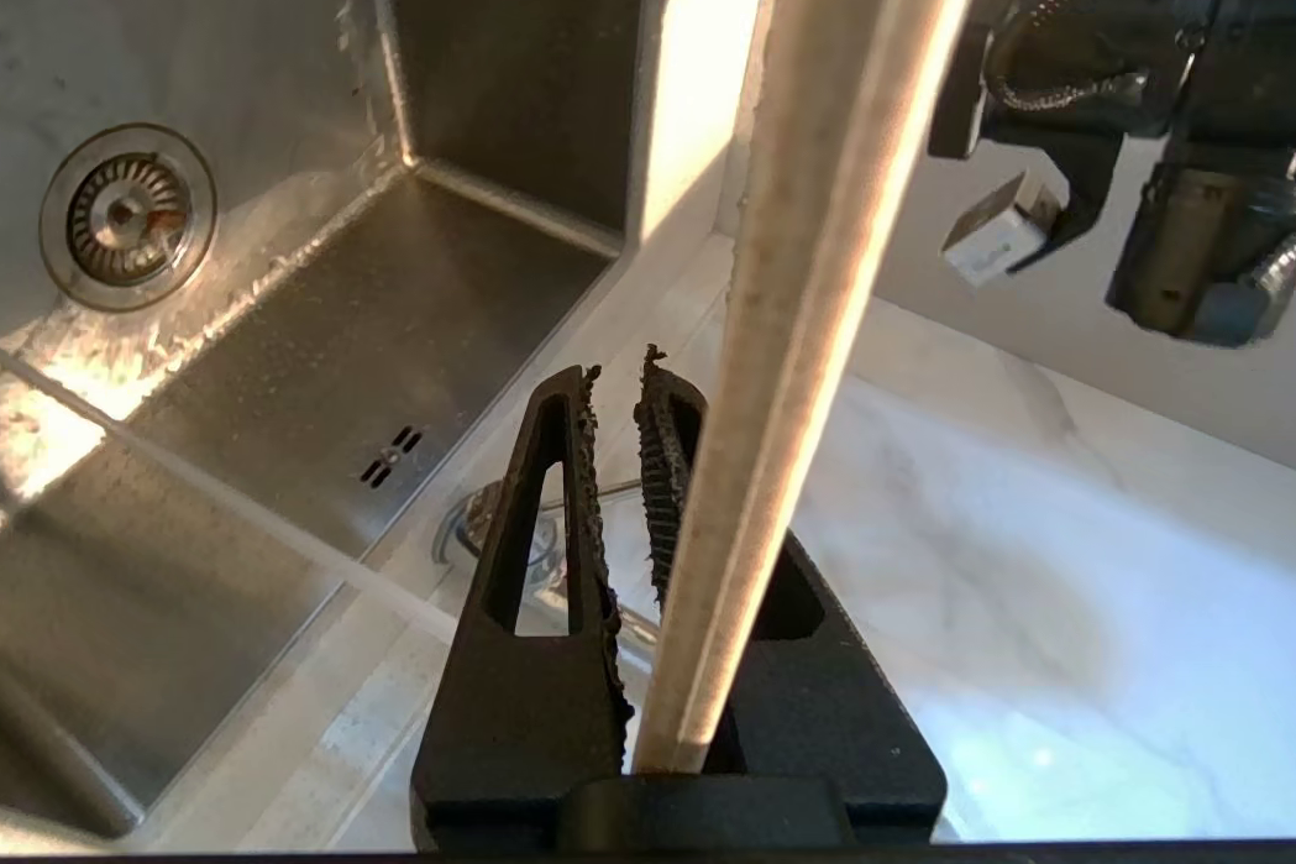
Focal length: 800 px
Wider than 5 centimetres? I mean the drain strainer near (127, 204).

yes

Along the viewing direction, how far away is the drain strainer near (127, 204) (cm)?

roughly 47.1 centimetres

